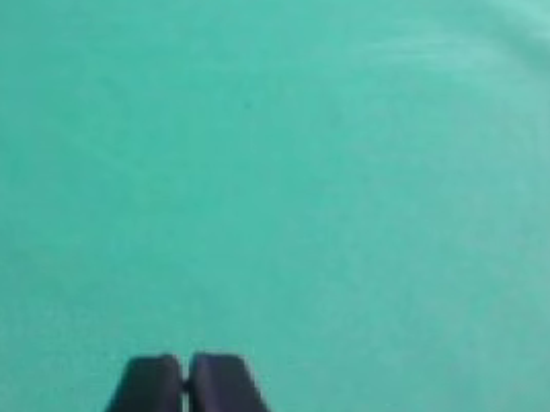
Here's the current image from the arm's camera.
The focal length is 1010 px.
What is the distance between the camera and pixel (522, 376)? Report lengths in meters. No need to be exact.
About 0.28 meters from the camera.
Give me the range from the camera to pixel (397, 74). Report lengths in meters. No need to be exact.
It's roughly 0.38 meters from the lens.
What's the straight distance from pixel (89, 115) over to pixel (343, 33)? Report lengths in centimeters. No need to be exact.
About 11 centimeters.
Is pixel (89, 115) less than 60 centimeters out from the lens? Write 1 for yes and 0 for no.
1
